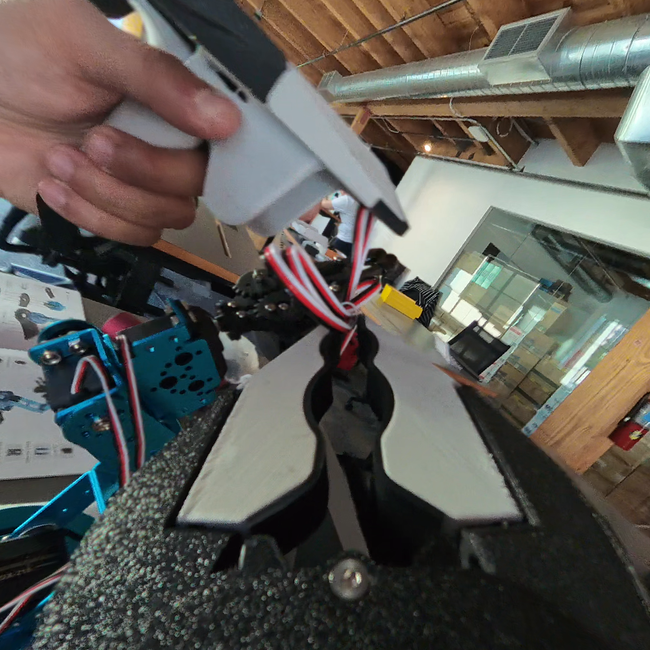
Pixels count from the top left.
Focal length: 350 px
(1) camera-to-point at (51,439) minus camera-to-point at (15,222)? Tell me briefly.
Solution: Close to -94.8 cm.
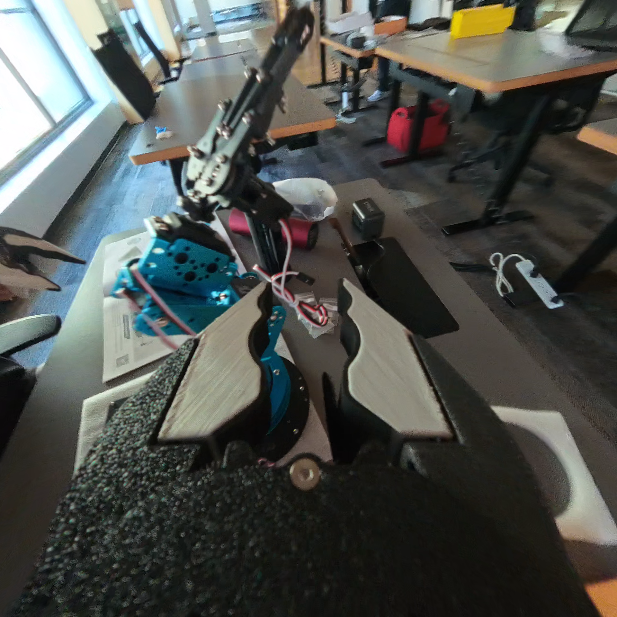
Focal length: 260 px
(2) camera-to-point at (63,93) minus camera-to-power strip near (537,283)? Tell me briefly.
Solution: Close to 193.6 cm.
